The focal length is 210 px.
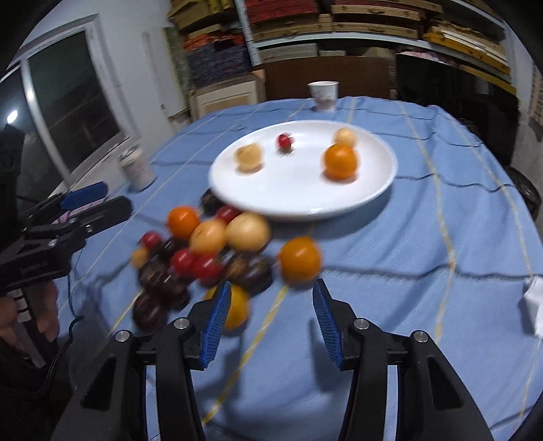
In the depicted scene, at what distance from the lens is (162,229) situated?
0.897ft

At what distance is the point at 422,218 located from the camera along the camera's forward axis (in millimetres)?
192

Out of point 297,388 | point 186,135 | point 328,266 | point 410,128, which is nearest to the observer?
point 297,388

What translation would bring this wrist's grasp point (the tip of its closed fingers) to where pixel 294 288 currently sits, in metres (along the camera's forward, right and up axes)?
(0.048, 0.018, -0.013)

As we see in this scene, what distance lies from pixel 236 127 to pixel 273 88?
95.8 cm

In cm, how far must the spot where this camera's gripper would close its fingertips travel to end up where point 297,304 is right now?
4.9

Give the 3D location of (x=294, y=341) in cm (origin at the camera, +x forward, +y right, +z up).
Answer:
(14.4, 1.7, -8.5)

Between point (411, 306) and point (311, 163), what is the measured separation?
0.235m

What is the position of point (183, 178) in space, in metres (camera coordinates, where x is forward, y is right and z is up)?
(0.367, -0.173, 0.102)

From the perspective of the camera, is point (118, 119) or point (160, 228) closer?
point (160, 228)

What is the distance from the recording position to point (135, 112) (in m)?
1.039

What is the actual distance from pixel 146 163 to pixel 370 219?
16.89 inches

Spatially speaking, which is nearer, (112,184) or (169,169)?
(169,169)

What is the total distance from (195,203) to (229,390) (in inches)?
10.00

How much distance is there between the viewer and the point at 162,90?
3.782ft

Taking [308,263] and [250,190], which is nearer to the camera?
[308,263]

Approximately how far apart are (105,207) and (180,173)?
0.307 metres

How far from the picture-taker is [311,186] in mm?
260

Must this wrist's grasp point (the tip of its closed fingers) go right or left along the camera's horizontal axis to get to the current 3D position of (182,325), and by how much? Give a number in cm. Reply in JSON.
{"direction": "left", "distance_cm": 4.0}

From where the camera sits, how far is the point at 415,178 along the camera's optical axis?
0.239 metres

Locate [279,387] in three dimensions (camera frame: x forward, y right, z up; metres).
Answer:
(0.120, 0.004, -0.112)

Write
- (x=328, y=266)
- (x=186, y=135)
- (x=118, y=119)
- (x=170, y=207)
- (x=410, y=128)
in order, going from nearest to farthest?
(x=328, y=266) → (x=170, y=207) → (x=410, y=128) → (x=186, y=135) → (x=118, y=119)

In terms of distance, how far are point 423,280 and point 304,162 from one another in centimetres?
23.0

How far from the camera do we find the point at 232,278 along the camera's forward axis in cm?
17.4

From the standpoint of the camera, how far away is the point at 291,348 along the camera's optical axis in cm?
14.1

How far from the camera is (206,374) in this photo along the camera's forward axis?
0.133m

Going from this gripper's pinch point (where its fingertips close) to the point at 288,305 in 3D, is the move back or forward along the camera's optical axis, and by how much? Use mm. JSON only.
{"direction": "forward", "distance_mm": 38}
